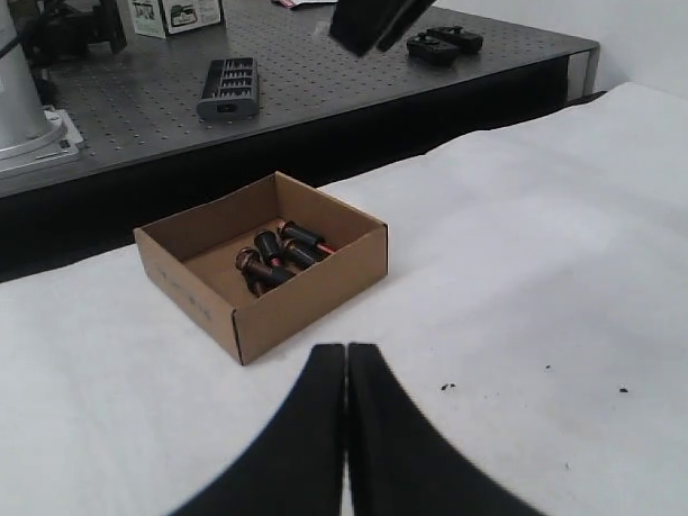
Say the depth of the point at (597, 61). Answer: Around 832 mm.
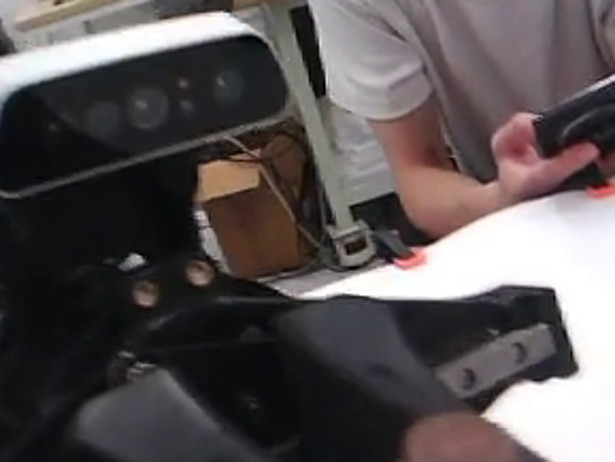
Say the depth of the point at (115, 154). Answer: Around 217 mm.
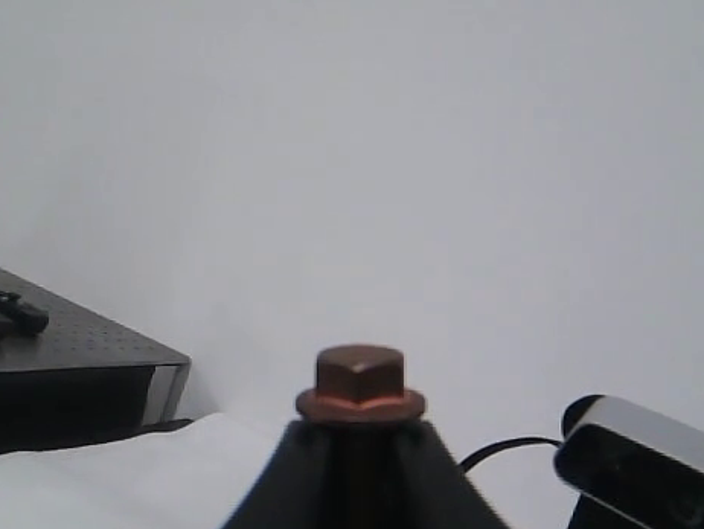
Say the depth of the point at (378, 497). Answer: Around 110 mm.
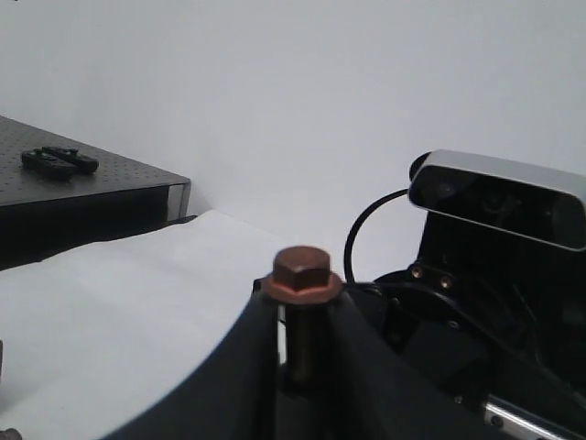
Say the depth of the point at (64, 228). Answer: Around 621 mm.
